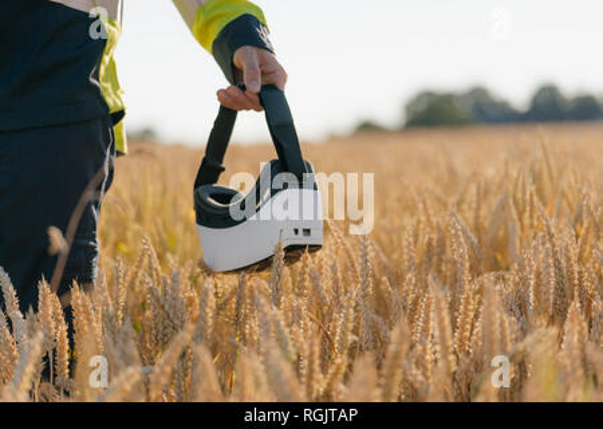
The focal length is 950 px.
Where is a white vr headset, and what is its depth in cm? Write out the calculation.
Position in the image: (264, 204)
Endpoints: (248, 268), (274, 86)
Size in pixels = √((274 − 248)² + (268 − 86)²) = 184 px
Real size ≈ 28.4 cm
Distance = focal length × real size / size in pixels = 950 × 28.4 / 184 = 146.6 cm
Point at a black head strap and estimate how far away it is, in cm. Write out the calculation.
Position in the image: (275, 128)
Endpoints: (198, 168), (292, 121)
Size in pixels = √((292 − 198)² + (168 − 121)²) = 105 px
Real size ≈ 16.1 cm
Distance = focal length × real size / size in pixels = 950 × 16.1 / 105 = 145.7 cm
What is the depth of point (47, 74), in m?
1.556
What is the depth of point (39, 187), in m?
1.550
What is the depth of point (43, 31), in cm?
155.3
